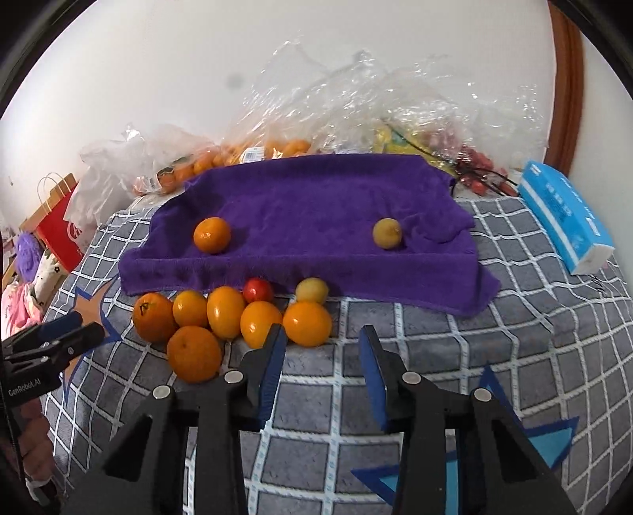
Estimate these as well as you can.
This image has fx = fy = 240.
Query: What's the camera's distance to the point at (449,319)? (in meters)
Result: I'd say 0.17 m.
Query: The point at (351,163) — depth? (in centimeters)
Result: It's roughly 31 cm from the lens.
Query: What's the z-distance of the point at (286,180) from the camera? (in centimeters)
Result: Somewhere near 33 cm.
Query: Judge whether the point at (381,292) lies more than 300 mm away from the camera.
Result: no
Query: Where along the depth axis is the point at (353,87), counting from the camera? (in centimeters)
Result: Close to 31 cm.
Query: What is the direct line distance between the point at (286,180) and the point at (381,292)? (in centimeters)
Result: It's about 23 cm.
